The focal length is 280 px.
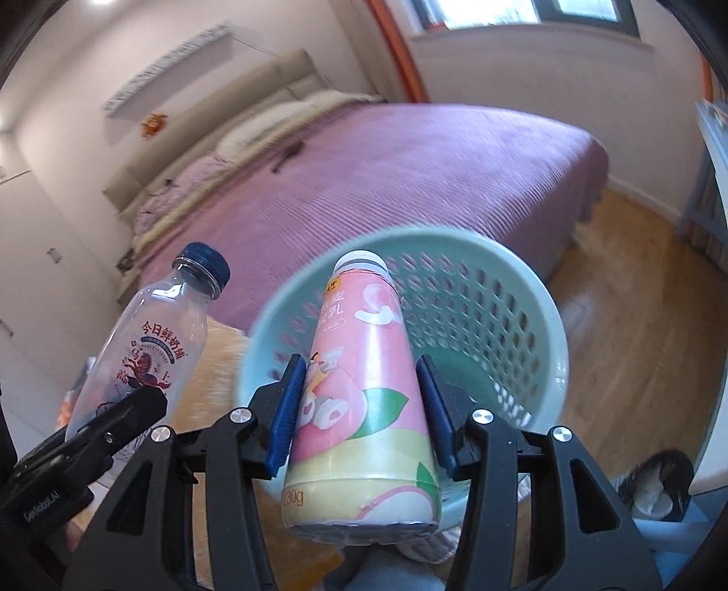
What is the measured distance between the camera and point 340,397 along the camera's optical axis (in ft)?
0.291

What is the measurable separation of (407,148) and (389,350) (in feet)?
2.887

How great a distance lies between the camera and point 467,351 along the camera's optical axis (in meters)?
0.356

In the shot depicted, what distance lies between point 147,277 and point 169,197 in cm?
51.3

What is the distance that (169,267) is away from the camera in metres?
1.031

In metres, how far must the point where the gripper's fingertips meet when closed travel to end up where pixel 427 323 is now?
0.241

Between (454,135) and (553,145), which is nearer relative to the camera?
(553,145)

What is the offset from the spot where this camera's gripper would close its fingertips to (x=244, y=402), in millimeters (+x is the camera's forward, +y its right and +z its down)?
(85, -103, 55)

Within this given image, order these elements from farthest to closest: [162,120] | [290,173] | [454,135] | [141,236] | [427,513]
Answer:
1. [162,120]
2. [141,236]
3. [290,173]
4. [454,135]
5. [427,513]

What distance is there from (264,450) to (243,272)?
702 mm

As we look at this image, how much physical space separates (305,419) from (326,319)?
53mm

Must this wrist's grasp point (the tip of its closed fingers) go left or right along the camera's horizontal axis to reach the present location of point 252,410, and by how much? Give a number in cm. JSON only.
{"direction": "left", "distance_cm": 3.7}

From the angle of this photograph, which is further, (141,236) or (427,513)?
(141,236)

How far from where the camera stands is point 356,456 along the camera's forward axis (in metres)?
0.069

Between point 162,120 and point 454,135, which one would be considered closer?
point 454,135

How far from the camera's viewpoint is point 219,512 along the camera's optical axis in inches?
1.66

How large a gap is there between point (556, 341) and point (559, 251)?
2.595 ft

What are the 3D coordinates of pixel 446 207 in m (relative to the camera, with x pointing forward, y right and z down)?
(0.554, 0.174, -0.186)

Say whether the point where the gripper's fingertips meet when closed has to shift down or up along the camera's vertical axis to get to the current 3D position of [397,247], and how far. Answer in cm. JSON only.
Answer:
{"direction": "up", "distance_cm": 8.6}

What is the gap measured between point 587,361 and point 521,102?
1466mm

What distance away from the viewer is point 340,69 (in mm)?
1865

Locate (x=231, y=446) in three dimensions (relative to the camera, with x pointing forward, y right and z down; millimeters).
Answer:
(63, -36, 41)

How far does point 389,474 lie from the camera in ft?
0.212

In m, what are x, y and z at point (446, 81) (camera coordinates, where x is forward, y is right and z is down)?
(1.497, 0.587, -1.517)

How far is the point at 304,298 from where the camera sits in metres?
0.292

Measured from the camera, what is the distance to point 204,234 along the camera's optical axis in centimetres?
106.4

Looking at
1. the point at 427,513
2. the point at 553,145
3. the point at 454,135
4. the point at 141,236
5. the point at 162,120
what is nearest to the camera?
the point at 427,513
